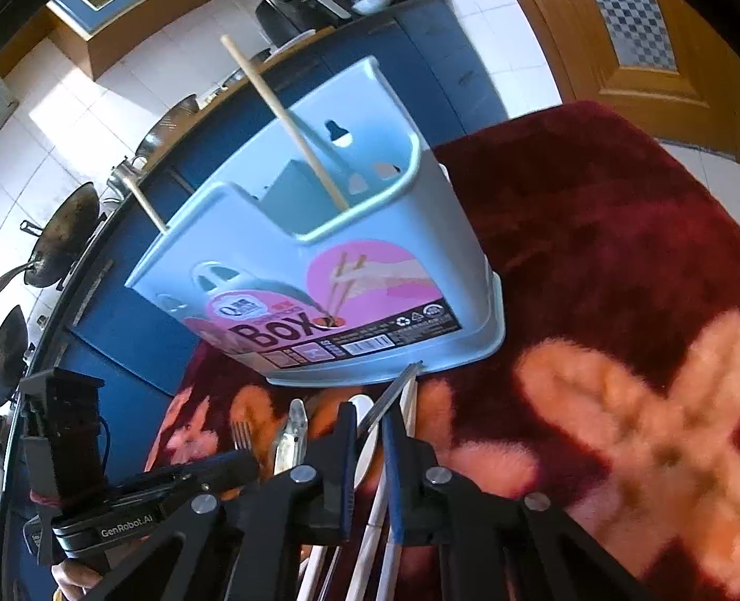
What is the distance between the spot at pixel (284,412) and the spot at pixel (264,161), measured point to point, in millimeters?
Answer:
165 mm.
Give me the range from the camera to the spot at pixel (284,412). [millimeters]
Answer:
215 mm.
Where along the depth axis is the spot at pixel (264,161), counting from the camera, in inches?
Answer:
6.1 in.
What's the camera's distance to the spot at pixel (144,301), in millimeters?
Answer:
538 mm.
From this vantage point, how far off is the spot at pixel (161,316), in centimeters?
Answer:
56.7 cm.
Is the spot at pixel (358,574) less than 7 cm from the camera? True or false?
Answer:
False.
